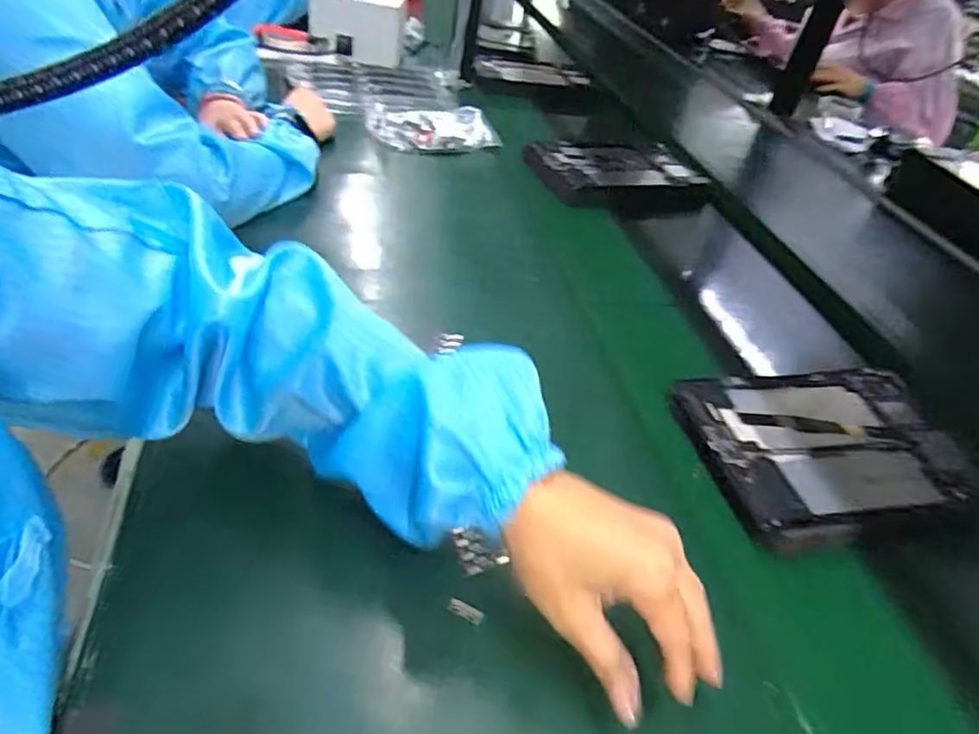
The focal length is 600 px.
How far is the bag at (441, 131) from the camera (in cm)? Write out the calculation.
Endpoints: (365, 127), (495, 131)
True span ≈ 18.8 cm
Apparent span = √((495 - 365)² + (131 - 127)²) = 130 px
Distance = focal length · true span / apparent span = 600 · 18.8 / 130 = 86.8 cm
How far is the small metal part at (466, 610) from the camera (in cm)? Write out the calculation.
Endpoints: (449, 602), (482, 621)
True span ≈ 2.3 cm
Apparent span = √((482 - 449)² + (621 - 602)²) = 38 px
Distance = focal length · true span / apparent span = 600 · 2.3 / 38 = 36.3 cm
